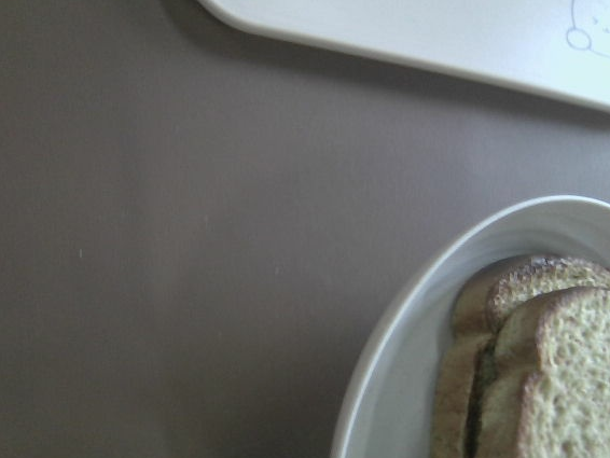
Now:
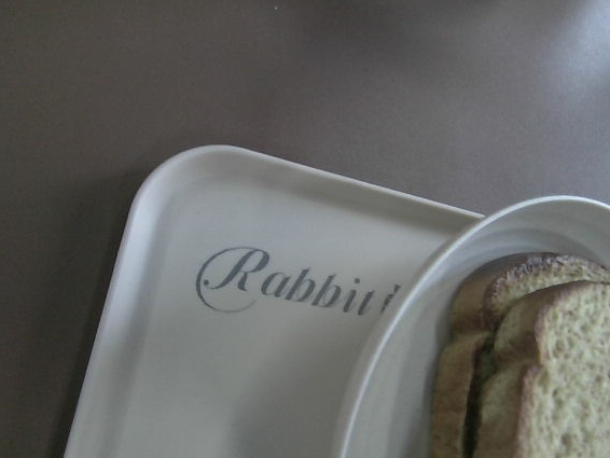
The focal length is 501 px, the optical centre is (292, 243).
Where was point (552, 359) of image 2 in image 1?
moved
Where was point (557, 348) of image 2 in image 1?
moved
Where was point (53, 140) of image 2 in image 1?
out of view
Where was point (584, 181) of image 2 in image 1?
out of view
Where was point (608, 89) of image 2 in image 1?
out of view
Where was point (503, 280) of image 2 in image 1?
moved
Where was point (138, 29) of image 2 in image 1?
out of view
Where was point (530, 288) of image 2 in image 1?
moved
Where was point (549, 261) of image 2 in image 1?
moved
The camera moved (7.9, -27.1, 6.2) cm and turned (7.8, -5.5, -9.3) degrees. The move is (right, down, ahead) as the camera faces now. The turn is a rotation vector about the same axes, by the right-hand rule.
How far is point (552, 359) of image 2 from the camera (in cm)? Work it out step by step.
Same point in image 1: it moved, so can't triangulate
Depth by eye ≈ 15.3 cm
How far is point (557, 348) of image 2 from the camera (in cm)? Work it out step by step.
Same point in image 1: it moved, so can't triangulate
Depth by eye ≈ 15.4 cm
